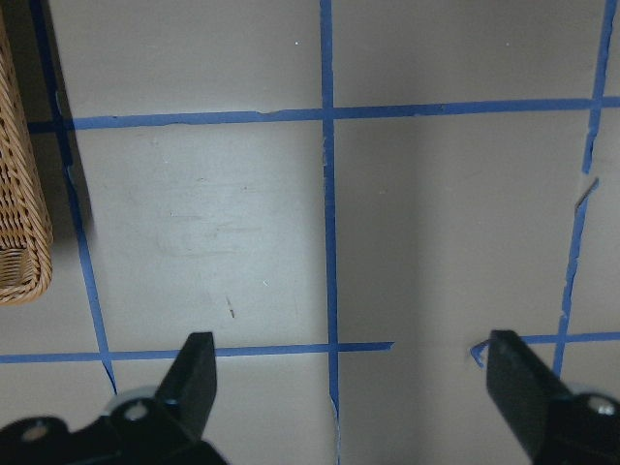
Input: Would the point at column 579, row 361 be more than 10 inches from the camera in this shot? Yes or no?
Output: yes
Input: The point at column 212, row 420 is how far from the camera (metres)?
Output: 0.502 metres
